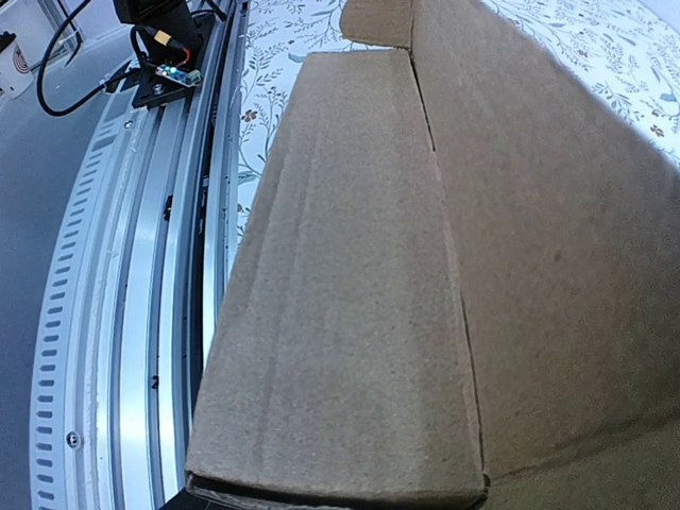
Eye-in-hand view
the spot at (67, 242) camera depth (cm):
23.6
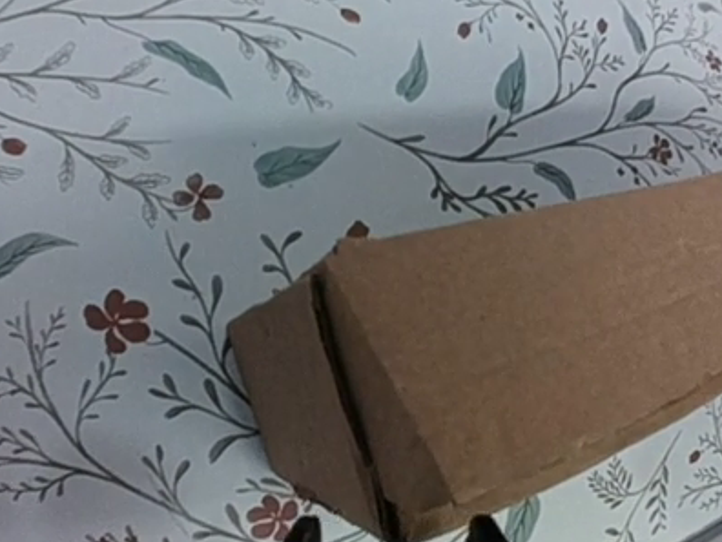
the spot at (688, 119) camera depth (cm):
28.2
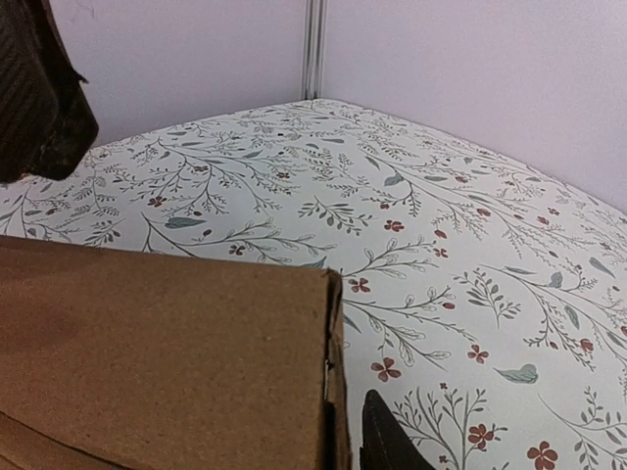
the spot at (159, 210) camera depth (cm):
26.7
